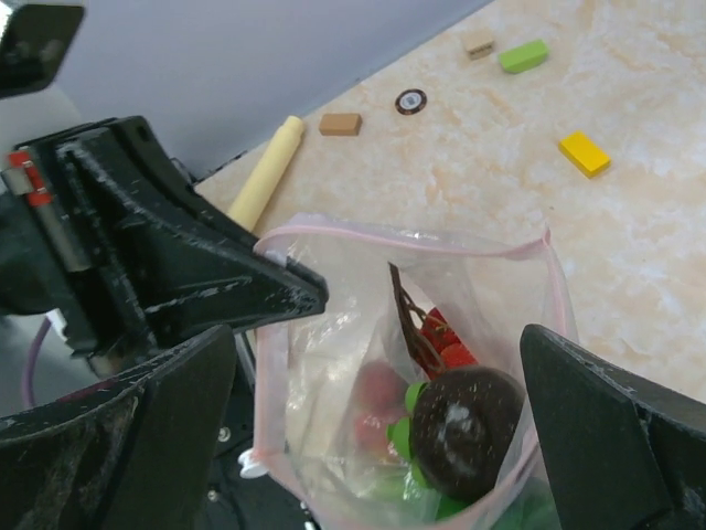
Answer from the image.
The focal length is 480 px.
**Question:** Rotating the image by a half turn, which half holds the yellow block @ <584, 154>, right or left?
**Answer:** Left.

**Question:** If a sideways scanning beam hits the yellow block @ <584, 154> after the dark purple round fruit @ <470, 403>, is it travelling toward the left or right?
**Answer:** Right.

